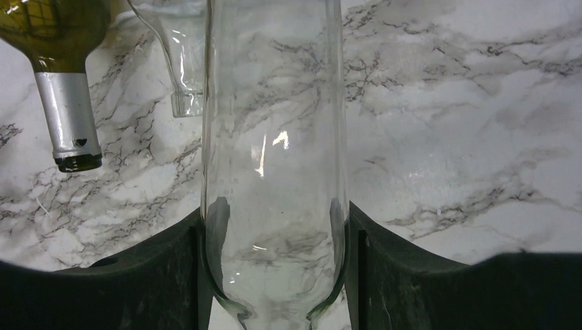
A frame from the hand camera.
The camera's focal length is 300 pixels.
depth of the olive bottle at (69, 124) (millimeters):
203
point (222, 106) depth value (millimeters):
195
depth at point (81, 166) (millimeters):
210
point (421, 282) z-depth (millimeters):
50
